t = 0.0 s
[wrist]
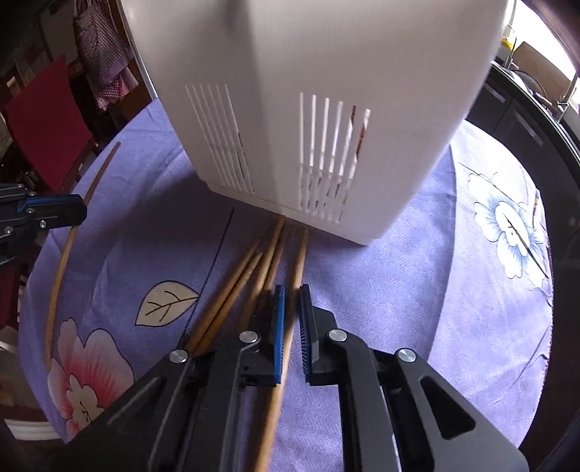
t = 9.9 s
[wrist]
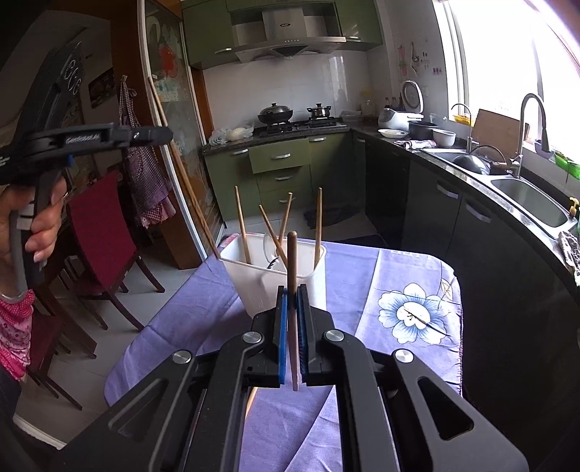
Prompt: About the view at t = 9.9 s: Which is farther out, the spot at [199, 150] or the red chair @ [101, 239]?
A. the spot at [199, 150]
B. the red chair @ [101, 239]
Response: A. the spot at [199, 150]

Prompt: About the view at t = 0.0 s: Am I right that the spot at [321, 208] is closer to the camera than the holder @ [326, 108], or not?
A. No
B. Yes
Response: A. No

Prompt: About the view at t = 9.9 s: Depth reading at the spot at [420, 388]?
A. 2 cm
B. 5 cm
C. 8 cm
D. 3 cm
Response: B. 5 cm

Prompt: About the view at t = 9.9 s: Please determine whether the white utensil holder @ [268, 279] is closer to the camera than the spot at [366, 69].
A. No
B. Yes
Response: B. Yes

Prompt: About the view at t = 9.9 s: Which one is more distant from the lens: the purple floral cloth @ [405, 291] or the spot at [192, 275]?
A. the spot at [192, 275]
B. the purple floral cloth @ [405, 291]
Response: A. the spot at [192, 275]

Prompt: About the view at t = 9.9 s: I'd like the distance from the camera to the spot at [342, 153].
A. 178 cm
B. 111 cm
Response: A. 178 cm

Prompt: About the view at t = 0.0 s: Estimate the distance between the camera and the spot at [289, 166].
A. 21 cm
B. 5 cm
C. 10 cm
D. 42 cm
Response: C. 10 cm

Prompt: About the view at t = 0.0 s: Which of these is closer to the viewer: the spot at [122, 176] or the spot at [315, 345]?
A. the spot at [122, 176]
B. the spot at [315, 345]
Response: B. the spot at [315, 345]

